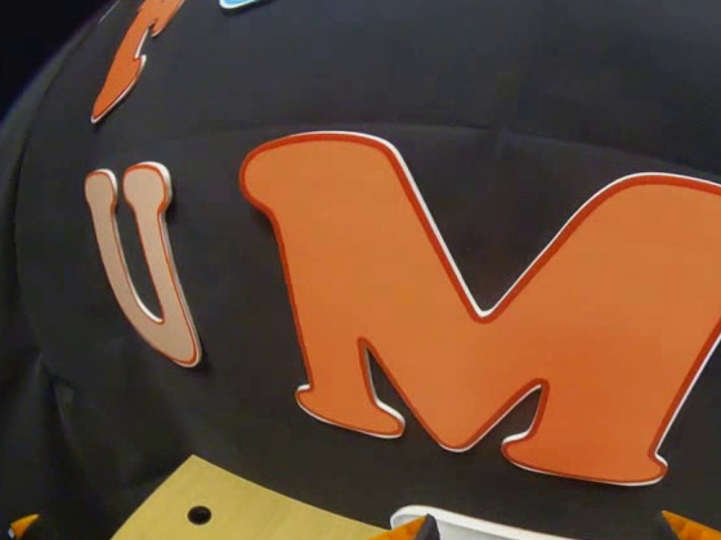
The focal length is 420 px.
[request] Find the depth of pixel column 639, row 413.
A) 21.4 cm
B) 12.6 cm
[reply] A) 21.4 cm
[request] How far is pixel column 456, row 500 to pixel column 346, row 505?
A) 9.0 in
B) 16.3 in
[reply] A) 9.0 in
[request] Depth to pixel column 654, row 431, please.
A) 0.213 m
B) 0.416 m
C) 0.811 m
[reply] A) 0.213 m
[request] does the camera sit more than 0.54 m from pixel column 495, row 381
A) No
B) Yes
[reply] A) No
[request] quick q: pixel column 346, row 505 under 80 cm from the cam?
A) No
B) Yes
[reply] B) Yes
